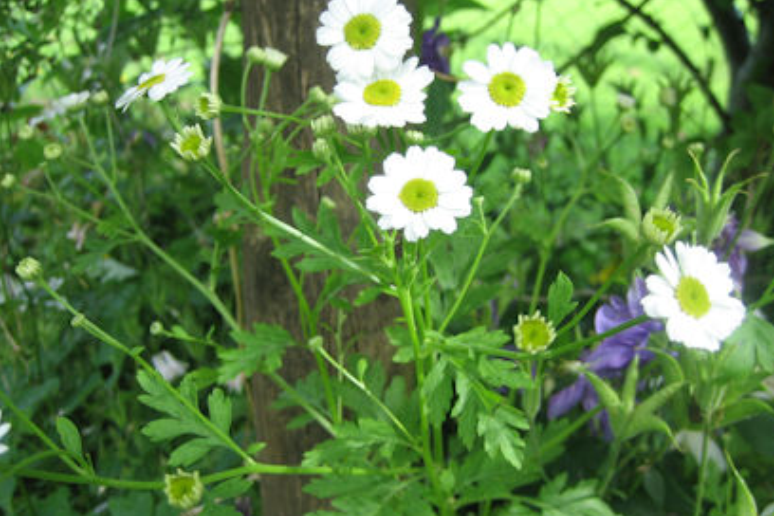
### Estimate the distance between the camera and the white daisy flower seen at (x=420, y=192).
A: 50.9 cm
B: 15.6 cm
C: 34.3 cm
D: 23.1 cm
D

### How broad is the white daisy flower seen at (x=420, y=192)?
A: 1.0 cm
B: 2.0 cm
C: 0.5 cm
B

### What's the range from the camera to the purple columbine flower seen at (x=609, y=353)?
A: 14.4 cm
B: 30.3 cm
B

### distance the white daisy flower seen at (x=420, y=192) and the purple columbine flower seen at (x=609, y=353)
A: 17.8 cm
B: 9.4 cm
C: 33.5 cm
B

